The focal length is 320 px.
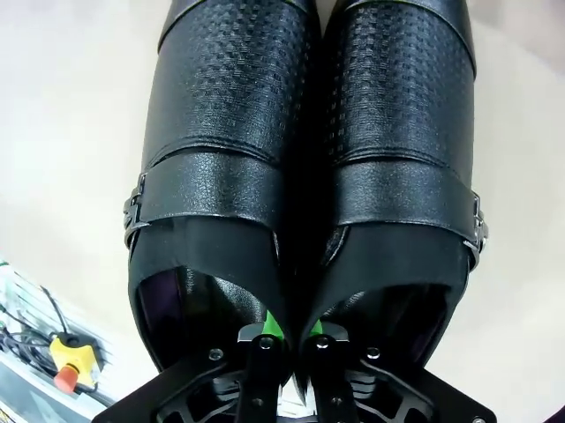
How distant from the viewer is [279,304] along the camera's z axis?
0.344ft

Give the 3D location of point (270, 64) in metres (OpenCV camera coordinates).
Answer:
(-0.005, -0.058, 0.112)

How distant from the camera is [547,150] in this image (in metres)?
0.163

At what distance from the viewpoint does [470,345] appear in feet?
0.719

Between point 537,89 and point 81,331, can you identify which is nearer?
point 537,89

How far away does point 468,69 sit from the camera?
4.51 inches

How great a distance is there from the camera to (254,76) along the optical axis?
110mm

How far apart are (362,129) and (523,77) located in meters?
0.149

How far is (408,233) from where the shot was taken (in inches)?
3.72

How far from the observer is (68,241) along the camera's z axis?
234 mm

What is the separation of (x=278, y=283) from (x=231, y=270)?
0.66 inches

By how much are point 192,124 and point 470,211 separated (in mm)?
105

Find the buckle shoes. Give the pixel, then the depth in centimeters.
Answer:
(233,132), 10.7 centimeters

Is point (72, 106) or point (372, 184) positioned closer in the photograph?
point (372, 184)

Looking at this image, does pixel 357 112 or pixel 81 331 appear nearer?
pixel 357 112

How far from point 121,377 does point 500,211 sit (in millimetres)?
618

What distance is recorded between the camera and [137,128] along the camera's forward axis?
0.195 m

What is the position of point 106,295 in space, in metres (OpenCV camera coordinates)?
(-0.156, 0.069, 0.246)
